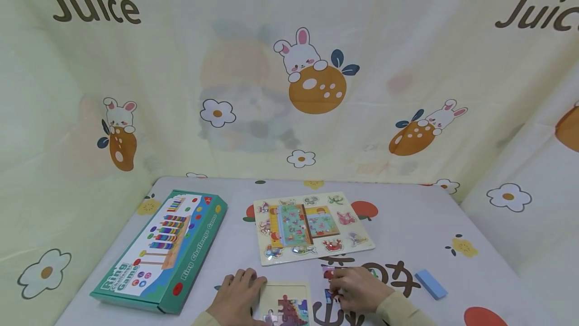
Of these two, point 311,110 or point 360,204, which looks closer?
point 311,110

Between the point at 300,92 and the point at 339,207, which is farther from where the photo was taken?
the point at 339,207

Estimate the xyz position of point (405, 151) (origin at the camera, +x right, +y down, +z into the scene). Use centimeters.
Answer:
(38.6, -4.1, 68.6)

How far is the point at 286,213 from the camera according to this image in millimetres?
657

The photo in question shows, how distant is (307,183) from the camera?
0.78 meters

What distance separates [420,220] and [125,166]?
857 millimetres

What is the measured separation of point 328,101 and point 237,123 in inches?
9.71

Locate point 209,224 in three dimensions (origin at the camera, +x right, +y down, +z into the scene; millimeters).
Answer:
(-186, 179, 583)

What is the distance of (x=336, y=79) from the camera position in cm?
50.5

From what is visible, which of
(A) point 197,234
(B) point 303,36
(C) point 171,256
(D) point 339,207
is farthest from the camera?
(D) point 339,207

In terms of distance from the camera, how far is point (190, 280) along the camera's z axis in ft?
1.59

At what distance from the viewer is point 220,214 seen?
627mm

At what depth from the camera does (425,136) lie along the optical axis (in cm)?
64.9

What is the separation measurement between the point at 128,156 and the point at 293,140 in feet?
1.53

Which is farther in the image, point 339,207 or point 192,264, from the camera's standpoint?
point 339,207

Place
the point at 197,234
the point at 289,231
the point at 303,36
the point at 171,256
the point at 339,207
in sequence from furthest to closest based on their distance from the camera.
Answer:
the point at 339,207
the point at 289,231
the point at 197,234
the point at 171,256
the point at 303,36

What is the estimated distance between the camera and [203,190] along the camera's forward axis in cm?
74.3

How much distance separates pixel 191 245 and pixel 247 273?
15.1cm

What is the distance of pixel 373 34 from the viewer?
17.28 inches

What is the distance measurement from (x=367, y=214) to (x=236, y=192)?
41.8 centimetres

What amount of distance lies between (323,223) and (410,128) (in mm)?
386

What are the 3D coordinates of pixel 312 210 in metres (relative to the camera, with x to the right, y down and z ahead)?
(0.100, 0.160, 0.680)

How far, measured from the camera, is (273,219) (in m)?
0.64
